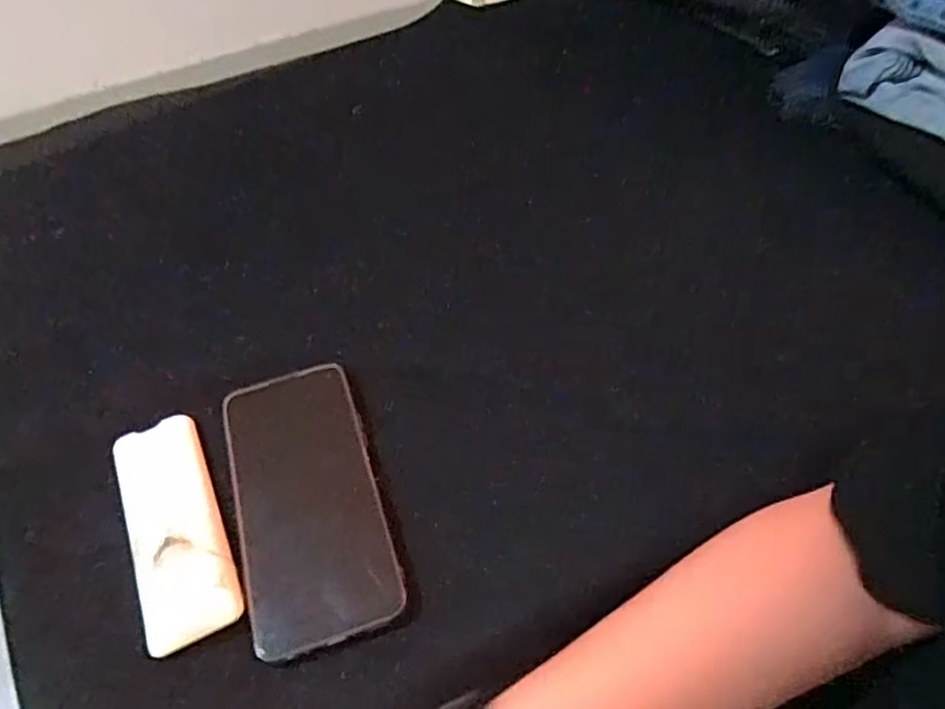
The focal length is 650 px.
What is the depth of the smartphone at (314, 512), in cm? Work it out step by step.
Opposite edges: (265, 382), (337, 643)
Physical span across the view ≈ 15.1 cm
Span in the image = √((337 − 265)² + (643 − 382)²) = 271 px
Depth = focal length × physical span / span in the image = 650 × 15.1 / 271 = 36.2 cm
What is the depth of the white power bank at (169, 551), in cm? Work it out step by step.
Opposite edges: (149, 428), (199, 641)
Physical span across the view ≈ 11.8 cm
Span in the image = √((199 − 149)² + (641 − 428)²) = 219 px
Depth = focal length × physical span / span in the image = 650 × 11.8 / 219 = 35.0 cm
